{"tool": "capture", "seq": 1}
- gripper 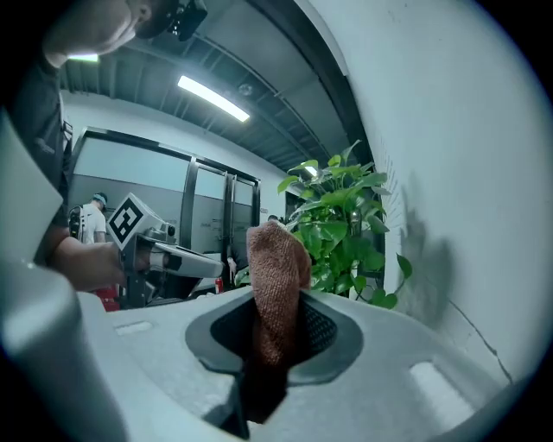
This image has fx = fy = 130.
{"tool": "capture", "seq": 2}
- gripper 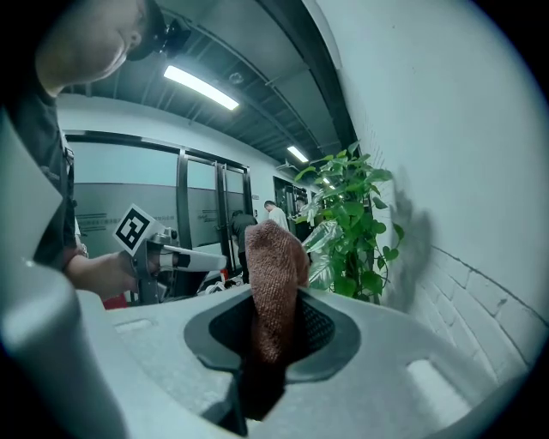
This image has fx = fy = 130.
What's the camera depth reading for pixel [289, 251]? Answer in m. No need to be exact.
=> 0.1 meters.
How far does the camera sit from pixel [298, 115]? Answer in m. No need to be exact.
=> 2.0 meters.
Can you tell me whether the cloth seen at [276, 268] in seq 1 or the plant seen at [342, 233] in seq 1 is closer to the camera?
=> The cloth.
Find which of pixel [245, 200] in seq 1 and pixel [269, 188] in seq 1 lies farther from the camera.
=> Pixel [269, 188] in seq 1.
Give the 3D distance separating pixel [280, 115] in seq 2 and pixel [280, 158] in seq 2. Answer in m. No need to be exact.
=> 2.0 meters.
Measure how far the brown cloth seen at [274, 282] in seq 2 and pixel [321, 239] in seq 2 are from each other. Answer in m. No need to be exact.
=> 0.4 meters.
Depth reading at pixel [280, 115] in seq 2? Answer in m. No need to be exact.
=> 2.4 meters.
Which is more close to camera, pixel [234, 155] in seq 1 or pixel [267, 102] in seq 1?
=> Pixel [267, 102] in seq 1.
